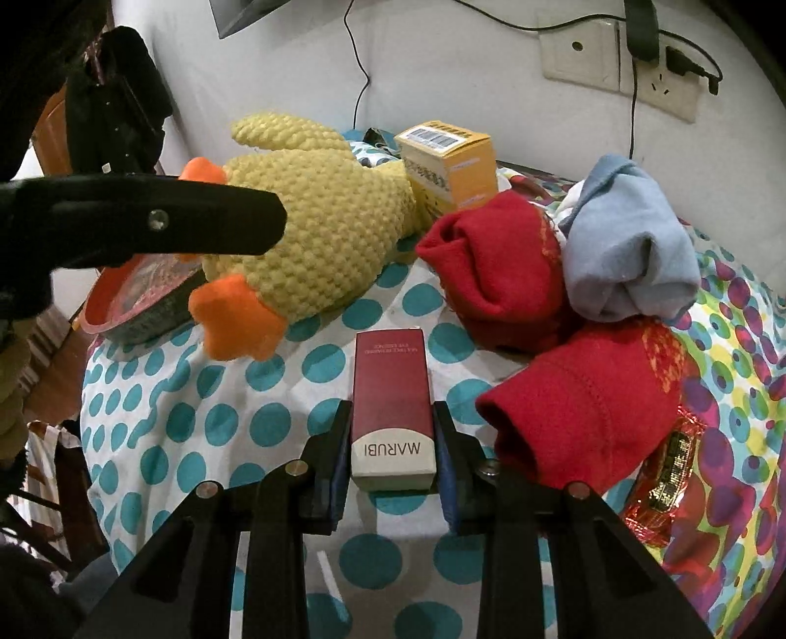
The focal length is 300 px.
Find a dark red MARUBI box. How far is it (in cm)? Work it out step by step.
Location: (391, 393)
Opposite edges: (351, 411), (432, 408)
Apparent size = sqrt((432 - 351)^2 + (411 - 408)^2) = 81 px
Actual size ≈ 2.9 cm
Depth = focal length * actual size / apparent size = 300 * 2.9 / 81 = 10.7 cm
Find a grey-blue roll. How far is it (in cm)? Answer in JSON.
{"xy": [629, 246], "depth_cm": 6.8}
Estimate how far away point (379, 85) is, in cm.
33.4
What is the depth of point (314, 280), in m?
0.14
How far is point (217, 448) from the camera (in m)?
0.13
